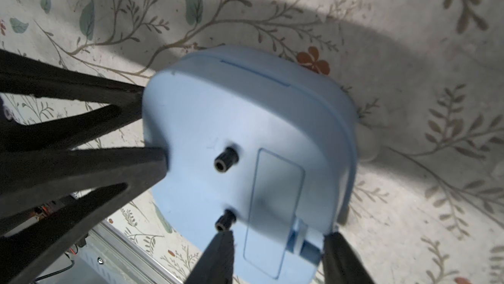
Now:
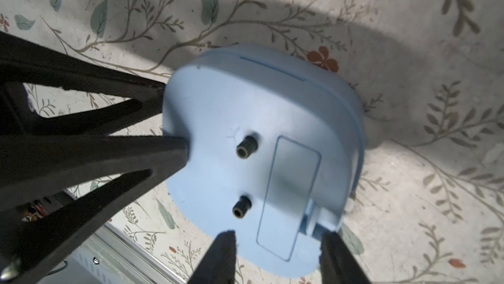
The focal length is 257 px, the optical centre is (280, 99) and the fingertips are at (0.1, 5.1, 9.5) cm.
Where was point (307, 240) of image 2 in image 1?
[294, 259]
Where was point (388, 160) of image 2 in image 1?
[386, 170]
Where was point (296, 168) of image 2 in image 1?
[279, 183]
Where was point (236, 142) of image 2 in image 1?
[216, 153]
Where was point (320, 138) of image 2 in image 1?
[303, 152]
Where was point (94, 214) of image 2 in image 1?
[65, 231]
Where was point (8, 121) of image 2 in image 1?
out of view
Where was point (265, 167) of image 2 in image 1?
[247, 181]
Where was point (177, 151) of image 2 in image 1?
[153, 163]
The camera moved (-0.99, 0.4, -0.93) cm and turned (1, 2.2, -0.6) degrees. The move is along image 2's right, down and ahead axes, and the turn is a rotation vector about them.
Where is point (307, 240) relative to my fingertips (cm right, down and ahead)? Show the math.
Same point in image 1: (294, 259)
Lens distortion: small
Corrected for the turn = (294, 259) rotated by (-1, -2.2, 0.6) degrees = (283, 265)
Parallax in y = 265 - 240 = 25 px
Pixels from centre = 265 - 99 = 166 px
Depth = (focal length * move down - pixels from centre * move ahead) / parallax = (257 * 0.4 - 166 * (-0.93)) / 25 = (102.8 - (-154.38)) / 25 = 257.18 / 25 = 10.3 cm
Right of the camera: about 1.1 cm
Down from the camera: about 5.3 cm
From the fingertips = (right, down, depth) - fingertips = (1.1, 5.3, 10.3) - (0.1, 5.1, 9.5) = (1.0, 0.2, 0.8) cm
Between the fingers? maybe
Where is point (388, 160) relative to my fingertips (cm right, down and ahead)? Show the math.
Same point in image 1: (386, 170)
Lens distortion: small, but non-square pixels can throw off triangulation
Depth: about 12.2 cm
Right of the camera: about 5.1 cm
Down from the camera: about 2.7 cm
From the fingertips = (right, down, depth) - fingertips = (5.1, 2.7, 12.2) - (0.1, 5.1, 9.5) = (5.0, -2.4, 2.7) cm
Between the fingers? no
